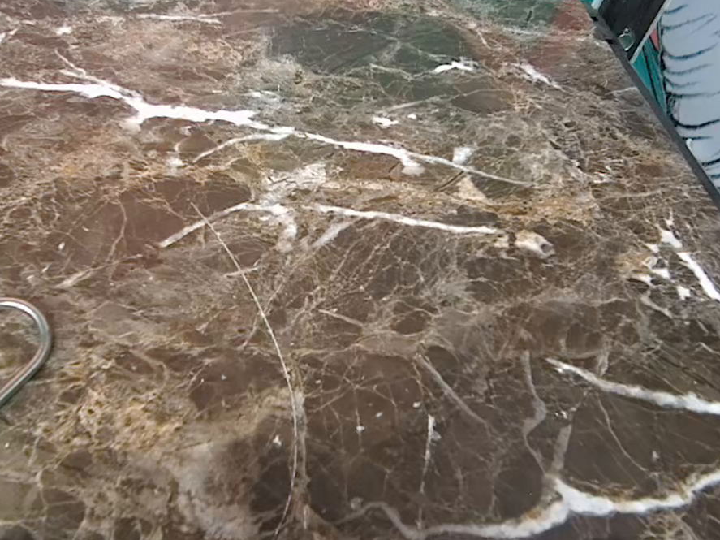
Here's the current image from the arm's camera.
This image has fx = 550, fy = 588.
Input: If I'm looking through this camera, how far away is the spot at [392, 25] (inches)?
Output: 13.3in
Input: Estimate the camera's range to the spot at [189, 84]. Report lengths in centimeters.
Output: 27.4cm
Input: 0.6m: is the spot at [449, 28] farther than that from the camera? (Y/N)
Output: N
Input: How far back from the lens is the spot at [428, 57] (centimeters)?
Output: 32.6cm
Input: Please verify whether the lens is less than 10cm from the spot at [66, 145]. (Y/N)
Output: N
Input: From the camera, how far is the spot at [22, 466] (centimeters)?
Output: 15.6cm
